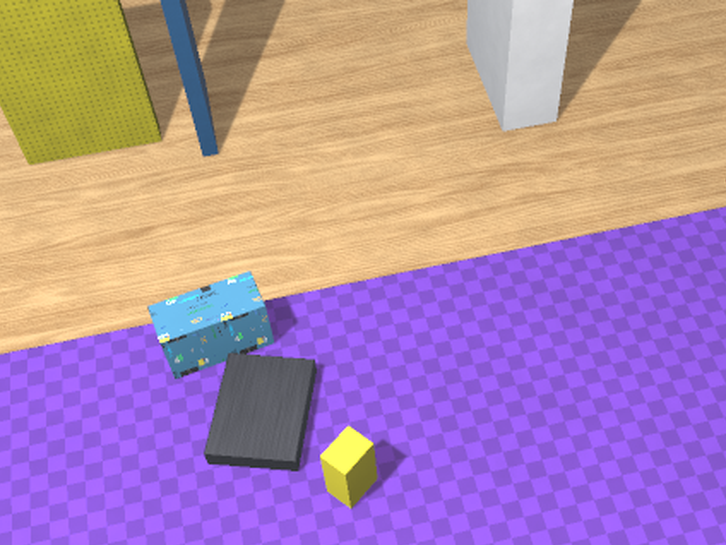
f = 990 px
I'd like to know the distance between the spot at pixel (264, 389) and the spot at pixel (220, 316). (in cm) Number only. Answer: 6.8
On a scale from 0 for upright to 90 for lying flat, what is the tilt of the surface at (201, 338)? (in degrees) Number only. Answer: 1
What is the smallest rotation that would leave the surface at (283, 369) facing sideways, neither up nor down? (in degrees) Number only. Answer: 90
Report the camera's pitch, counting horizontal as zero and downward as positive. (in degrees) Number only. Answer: 53
